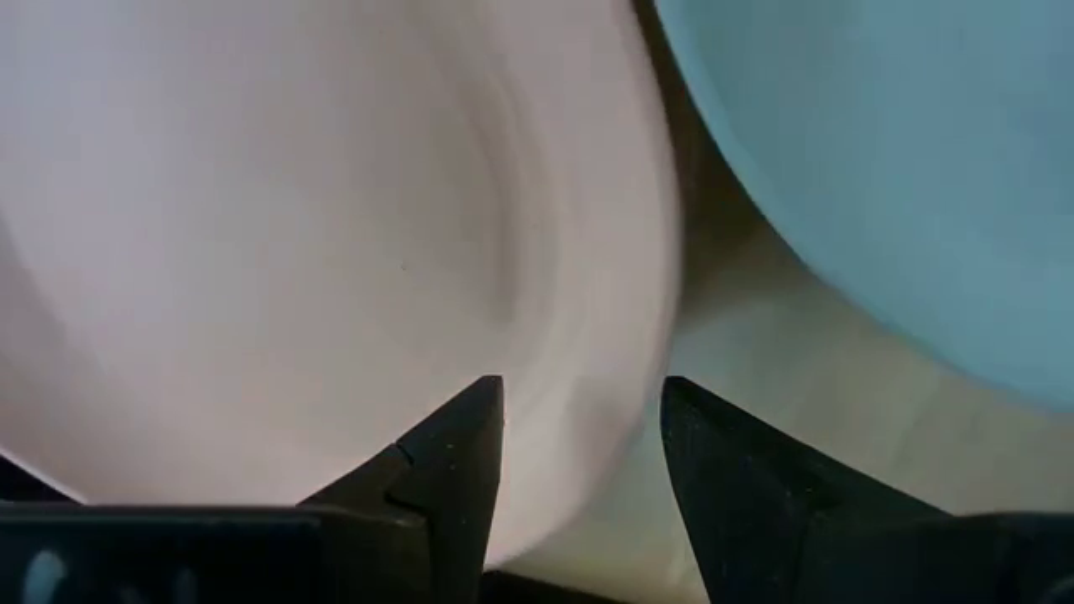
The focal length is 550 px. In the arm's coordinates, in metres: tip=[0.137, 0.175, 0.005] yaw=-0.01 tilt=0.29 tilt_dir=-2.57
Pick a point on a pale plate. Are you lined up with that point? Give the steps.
Pale plate: pixel (341, 210)
Where the gripper would land: (598, 371)
Offset right in the picture ≈ -0.063 m
Offset up in the picture ≈ 0.028 m
Picture right, in the arm's axes = (cos(yaw), sin(yaw)) = (cos(-0.01), sin(-0.01)) = (1.000, -0.010)
Picture up, in the arm's axes = (-sin(yaw), cos(yaw)) = (0.010, 1.000)
Move = offset right · picture right + offset up · picture up = -0.063 · (1.000, -0.010) + 0.028 · (0.010, 1.000) = (-0.063, 0.029) m
New position = tip + move = (0.137, 0.175) + (-0.063, 0.029) = (0.074, 0.204) m
Distance to move = √((-0.063)² + 0.029²) = 0.069 m
Lined up (within 0.02 m)? 0.069 ≥ 0.02, so no
